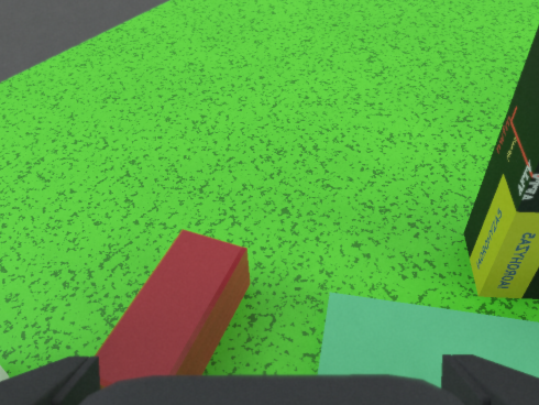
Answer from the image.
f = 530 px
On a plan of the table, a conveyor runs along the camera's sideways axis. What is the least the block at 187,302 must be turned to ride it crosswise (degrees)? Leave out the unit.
24
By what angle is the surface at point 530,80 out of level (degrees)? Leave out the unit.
90
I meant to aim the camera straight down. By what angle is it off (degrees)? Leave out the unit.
45
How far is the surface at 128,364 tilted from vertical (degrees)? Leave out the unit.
90
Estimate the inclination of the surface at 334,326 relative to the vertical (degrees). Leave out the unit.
90
